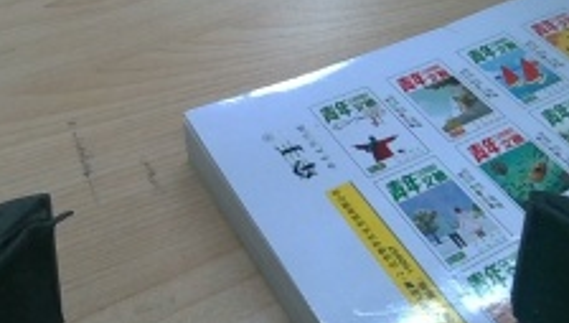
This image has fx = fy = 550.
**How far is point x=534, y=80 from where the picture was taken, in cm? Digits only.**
21.0

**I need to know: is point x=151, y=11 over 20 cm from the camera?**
Yep.

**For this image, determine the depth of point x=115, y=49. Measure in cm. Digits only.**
23.7

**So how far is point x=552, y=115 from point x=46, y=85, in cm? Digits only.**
19.1

